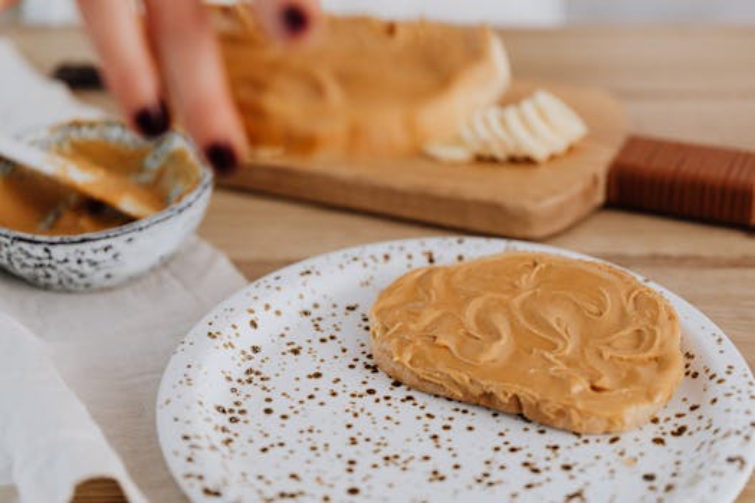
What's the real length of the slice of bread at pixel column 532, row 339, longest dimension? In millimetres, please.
I make the slice of bread at pixel column 532, row 339 about 124 mm.
